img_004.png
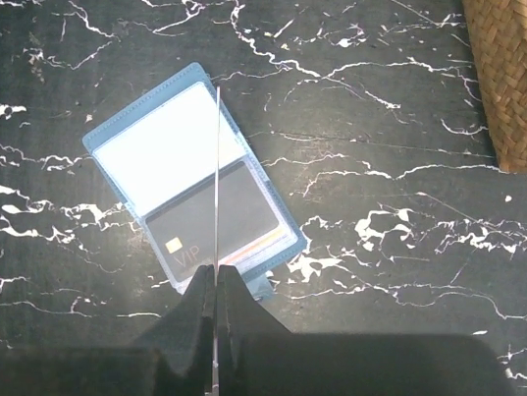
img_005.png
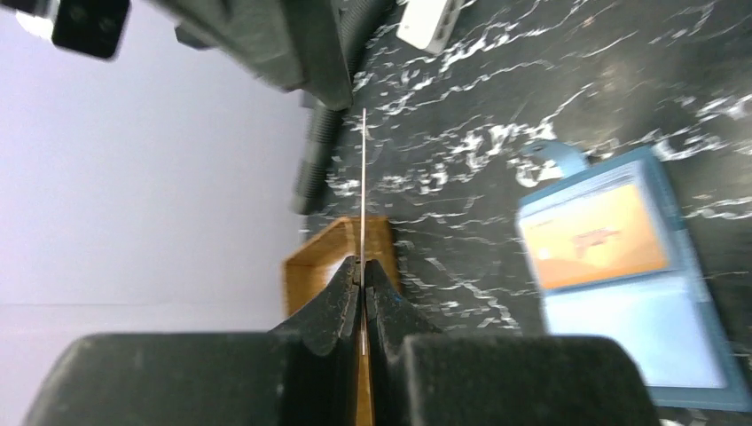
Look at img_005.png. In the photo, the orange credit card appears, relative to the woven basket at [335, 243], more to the right.
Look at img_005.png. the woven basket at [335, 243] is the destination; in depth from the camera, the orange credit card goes farther
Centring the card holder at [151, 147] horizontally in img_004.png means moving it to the right.
